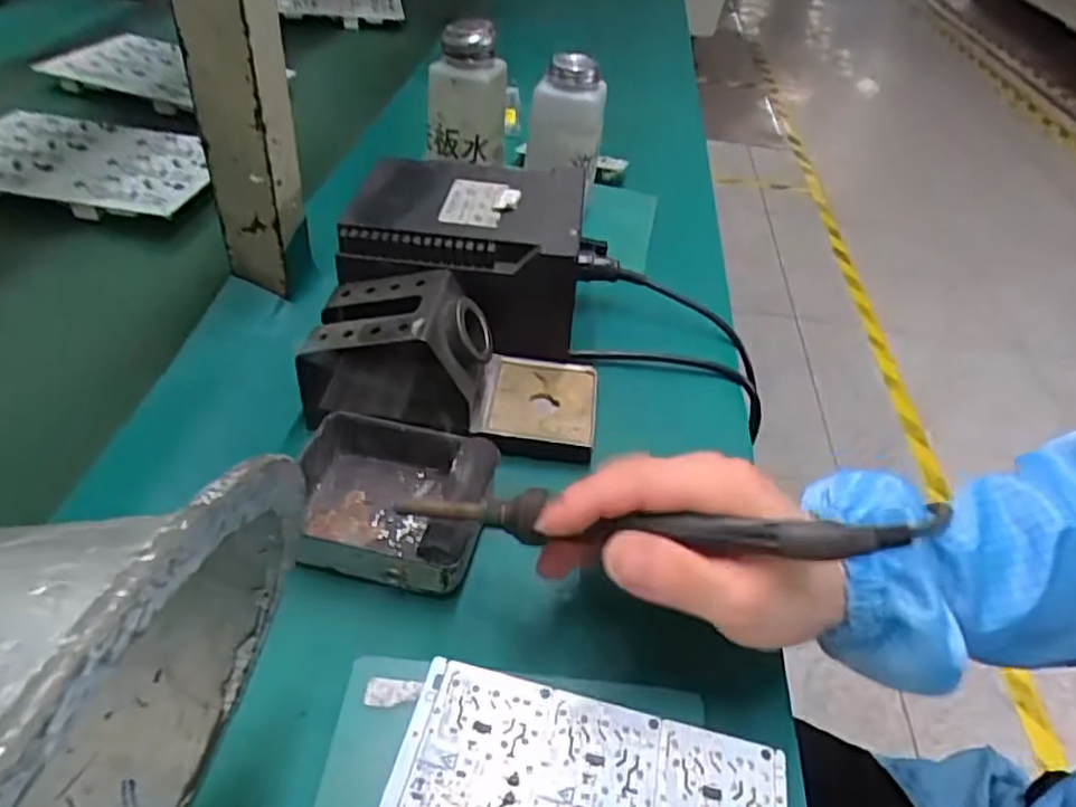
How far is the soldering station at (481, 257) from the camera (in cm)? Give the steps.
Opposite edges: (336, 259), (578, 259)
Physical size ~ 15.5 cm
Size in pixels = 578 - 336 = 242 px
Focal length ~ 700 px
Distance from the camera = focal length * physical size / size in pixels = 700 * 15.5 / 242 = 44.8 cm
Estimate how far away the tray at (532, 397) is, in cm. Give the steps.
Opposite edges: (483, 393), (595, 407)
Physical size ~ 6.7 cm
Size in pixels = sqrt((595 - 483)**2 + (407 - 393)**2) = 113 px
Distance from the camera = focal length * physical size / size in pixels = 700 * 6.7 / 113 = 41.5 cm
